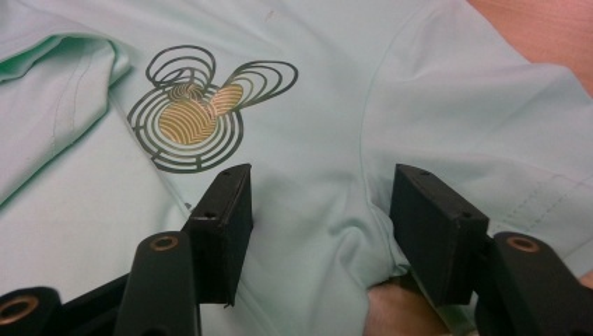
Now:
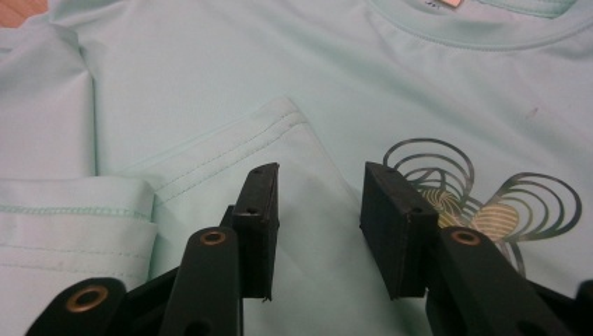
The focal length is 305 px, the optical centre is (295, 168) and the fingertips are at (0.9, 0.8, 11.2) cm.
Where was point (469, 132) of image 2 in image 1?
[217, 38]
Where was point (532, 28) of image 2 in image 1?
out of view
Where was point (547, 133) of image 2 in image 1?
[280, 31]
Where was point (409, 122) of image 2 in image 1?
[170, 37]
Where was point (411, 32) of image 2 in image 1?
out of view
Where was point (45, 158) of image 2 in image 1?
out of view
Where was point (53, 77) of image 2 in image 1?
out of view
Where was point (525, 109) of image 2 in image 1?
[264, 13]
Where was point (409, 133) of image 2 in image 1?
[167, 43]
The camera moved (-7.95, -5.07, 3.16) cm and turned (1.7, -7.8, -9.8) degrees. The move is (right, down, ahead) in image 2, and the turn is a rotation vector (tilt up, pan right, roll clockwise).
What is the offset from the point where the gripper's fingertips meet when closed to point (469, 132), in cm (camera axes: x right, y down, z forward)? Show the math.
Match in image 1: (217, 38)
Lens distortion: small
Without the rotation = (217, 38) rotated by (-1.7, 7.8, 9.8) degrees = (282, 44)
Shift in x = 282 - 469 = -187 px
Pixels from centre = 282 - 295 = -13 px
Depth = (focal length * move right - pixels from centre * move ahead) / shift = (305 * (-7.95) - (-13) * 3.16) / (-187) = (-2424.75 - (-41.08)) / (-187) = -2383.67 / (-187) = 12.7 cm
Right of the camera = (x - centre x) * depth / focal length = (469 - 295) * 12.7 / 305 = 7.2 cm
Down from the camera = (y - centre y) * depth / focal length = (132 - 168) * 12.7 / 305 = -1.5 cm
From the fingertips = (right, down, depth) - fingertips = (7.2, -1.5, 12.7) - (0.9, 0.8, 11.2) = (6.3, -2.3, 1.5) cm
Would the fingertips close on that exact spot? no
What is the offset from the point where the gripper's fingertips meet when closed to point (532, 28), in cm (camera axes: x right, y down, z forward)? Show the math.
Match in image 1: out of view, so can't triangulate
Depth by eye ≈ 15.4 cm
Right of the camera ≈ 12.1 cm
Down from the camera ≈ -7.2 cm
From the fingertips = (right, down, depth) - fingertips = (12.1, -7.2, 15.4) - (0.9, 0.8, 11.2) = (11.2, -8.0, 4.2) cm
Would the fingertips close on that exact spot? no
